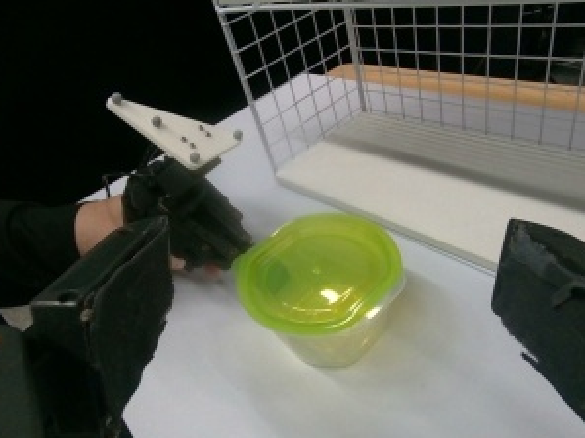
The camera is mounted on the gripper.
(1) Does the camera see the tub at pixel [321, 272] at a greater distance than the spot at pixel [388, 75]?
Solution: nope
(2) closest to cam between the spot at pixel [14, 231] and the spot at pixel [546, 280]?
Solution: The spot at pixel [546, 280] is closer.
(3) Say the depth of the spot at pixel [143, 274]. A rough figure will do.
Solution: Its depth is about 0.08 metres.
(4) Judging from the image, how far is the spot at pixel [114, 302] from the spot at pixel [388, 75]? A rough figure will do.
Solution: Estimated: 0.64 metres.
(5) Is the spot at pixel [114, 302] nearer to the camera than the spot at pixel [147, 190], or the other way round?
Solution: The spot at pixel [114, 302] is closer to the camera.
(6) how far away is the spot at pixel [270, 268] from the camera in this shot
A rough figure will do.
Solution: Around 0.28 metres.
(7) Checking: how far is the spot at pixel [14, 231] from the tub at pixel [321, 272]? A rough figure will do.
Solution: Roughly 0.26 metres in a straight line.
